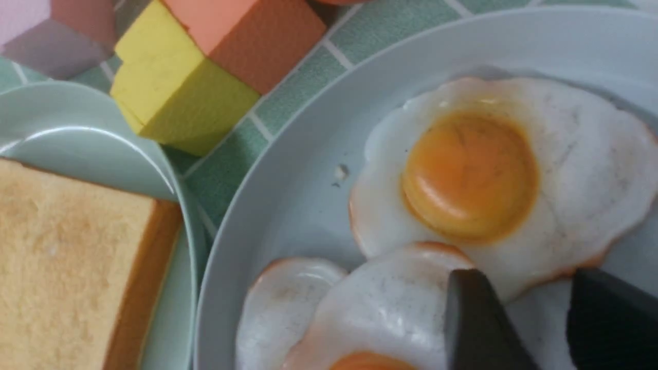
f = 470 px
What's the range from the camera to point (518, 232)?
I'd estimate 13.0 centimeters.
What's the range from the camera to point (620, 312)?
I'd estimate 9.0 centimeters.
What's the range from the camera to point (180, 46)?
I'd estimate 15.2 centimeters.
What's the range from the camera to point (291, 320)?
I'd estimate 15.2 centimeters.
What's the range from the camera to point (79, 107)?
I'd estimate 19.5 centimeters.
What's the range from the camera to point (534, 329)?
I'd estimate 13.0 centimeters.
